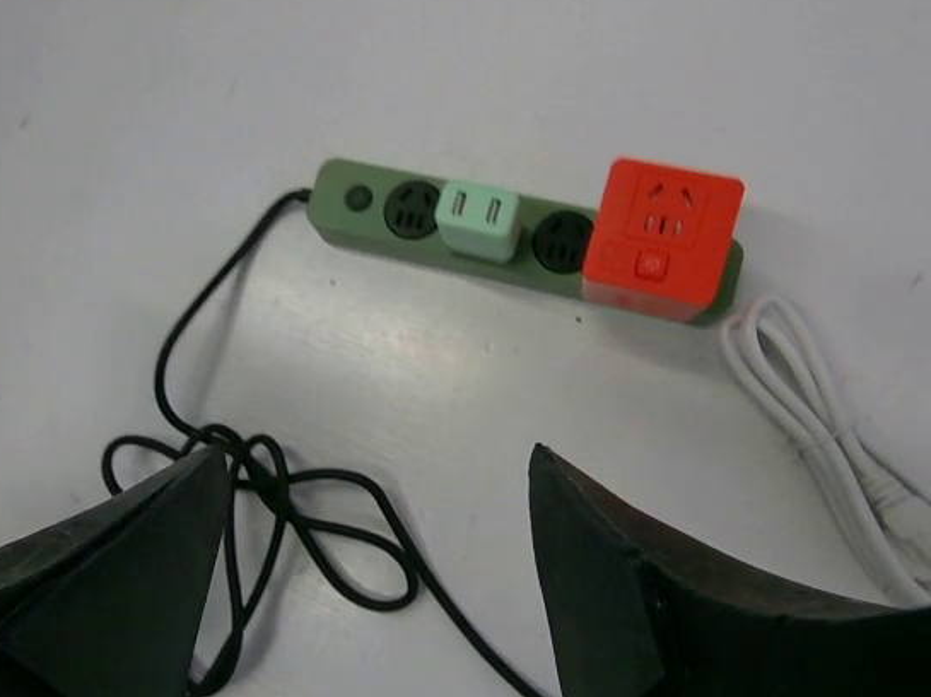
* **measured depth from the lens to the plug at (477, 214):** 34 centimetres.
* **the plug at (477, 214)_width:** 4 centimetres.
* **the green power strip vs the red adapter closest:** The red adapter.
